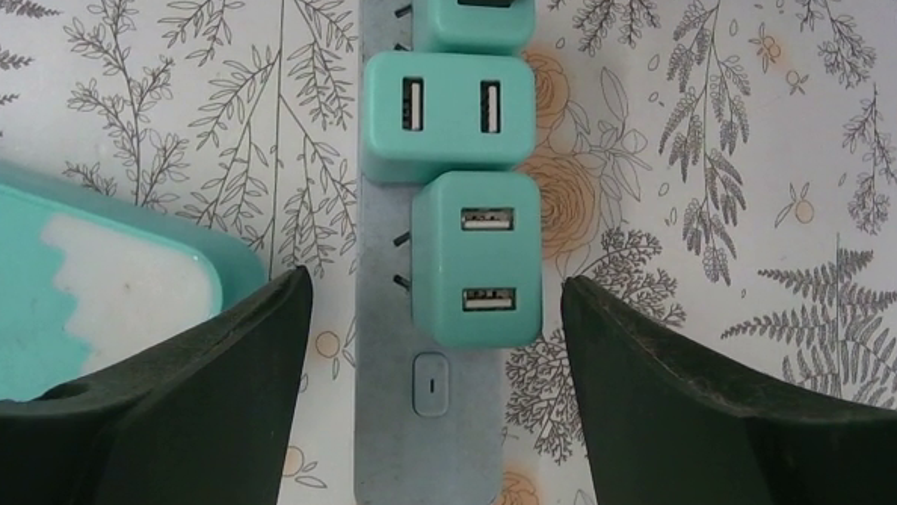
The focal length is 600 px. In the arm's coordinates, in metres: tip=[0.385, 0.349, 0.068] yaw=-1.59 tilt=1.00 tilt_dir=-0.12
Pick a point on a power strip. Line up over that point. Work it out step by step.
Power strip: at (387, 455)
Going straight down, the gripper lands at: (435, 287)
Gap right in the image ≈ -0.009 m
Gap up in the image ≈ -0.049 m
Image right, in the arm's axes = (cos(yaw), sin(yaw)) = (cos(-1.59), sin(-1.59)) = (-0.019, -1.000)
Image up, in the arm's axes = (-sin(yaw), cos(yaw)) = (1.000, -0.019)
Move = gap right × image right + gap up × image up = -0.009 × (-0.019, -1.000) + (-0.049) × (1.000, -0.019) = (-0.049, 0.010) m
Target = tip + move = (0.385, 0.349) + (-0.049, 0.010) = (0.336, 0.359) m
Length of the move = √((-0.049)² + 0.010²) = 0.050 m
Lined up before the move (within 0.02 m)? 0.050 ≥ 0.02, so no
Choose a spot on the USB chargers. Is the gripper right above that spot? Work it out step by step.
USB chargers: at (447, 115)
Going straight down, the gripper lands at: (435, 287)
Gap right in the image ≈ -0.001 m
Gap up in the image ≈ 0.038 m
Image right, in the arm's axes = (cos(yaw), sin(yaw)) = (cos(-1.59), sin(-1.59)) = (-0.019, -1.000)
Image up, in the arm's axes = (-sin(yaw), cos(yaw)) = (1.000, -0.019)
Move = gap right × image right + gap up × image up = -0.001 × (-0.019, -1.000) + 0.038 × (1.000, -0.019) = (0.038, 0.000) m
Target = tip + move = (0.385, 0.349) + (0.038, 0.000) = (0.423, 0.349) m
Length of the move = √(0.038² + 0.000²) = 0.038 m
Lined up (within 0.02 m)? 0.038 ≥ 0.02, so no
